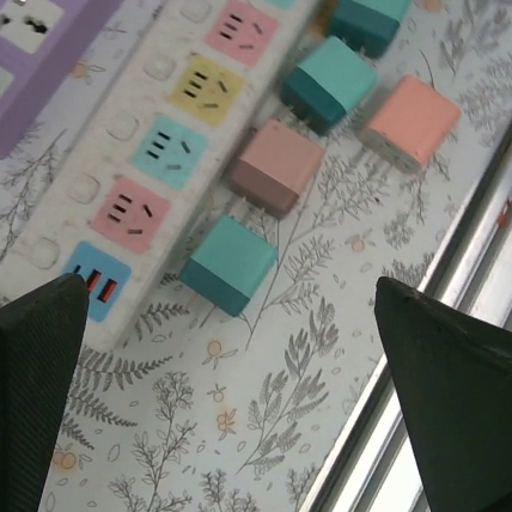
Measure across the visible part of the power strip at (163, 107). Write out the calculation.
True size: about 7.8 cm
Edge pixels: (119, 81), (235, 151)
Size in the image = sqrt((235 - 119)^2 + (151 - 81)^2) = 135 px
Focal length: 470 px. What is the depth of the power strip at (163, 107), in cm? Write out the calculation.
Distance = focal length * true size / size in the image = 470 * 7.8 / 135 = 27.2 cm
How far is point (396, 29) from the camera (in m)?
0.282
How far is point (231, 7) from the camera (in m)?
0.278
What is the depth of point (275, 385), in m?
0.277
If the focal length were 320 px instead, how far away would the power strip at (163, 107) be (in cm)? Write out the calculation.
Distance = focal length * true size / size in the image = 320 * 7.8 / 135 = 18.5 cm
